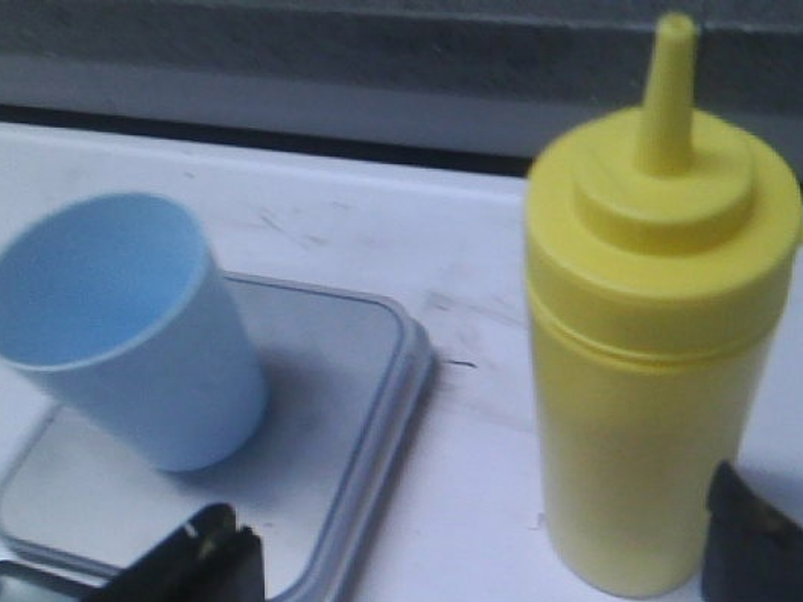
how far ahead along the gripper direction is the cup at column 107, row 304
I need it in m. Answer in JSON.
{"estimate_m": 0.154}

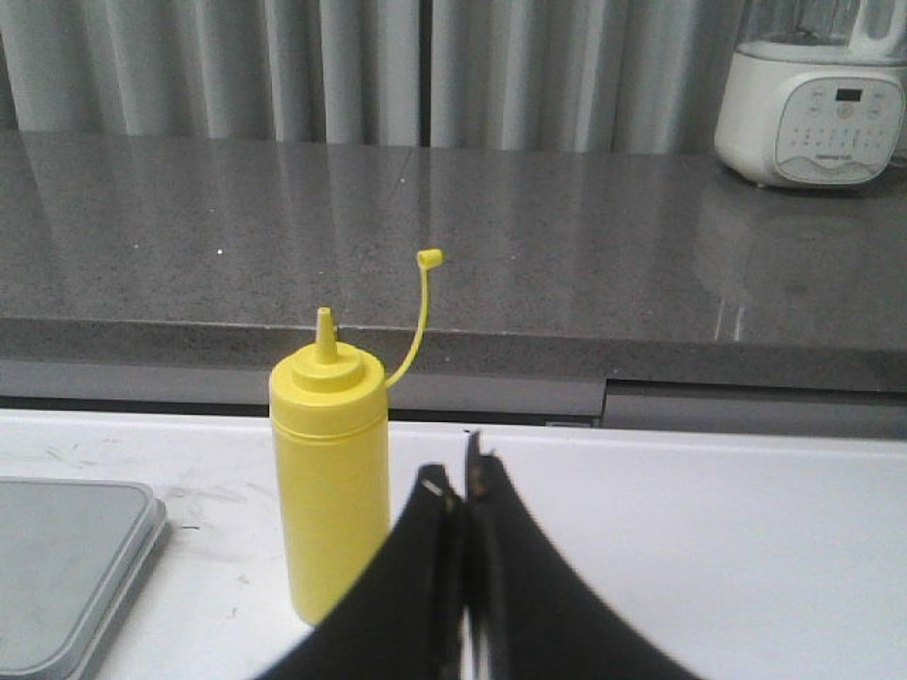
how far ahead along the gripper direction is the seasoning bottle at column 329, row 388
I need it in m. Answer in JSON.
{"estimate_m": 0.224}

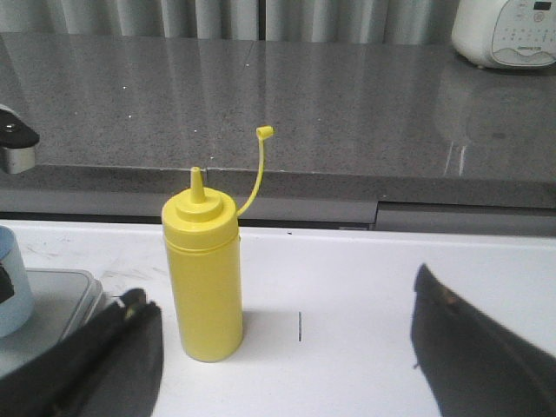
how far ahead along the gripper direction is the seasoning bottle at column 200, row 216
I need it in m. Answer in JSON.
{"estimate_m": 0.208}

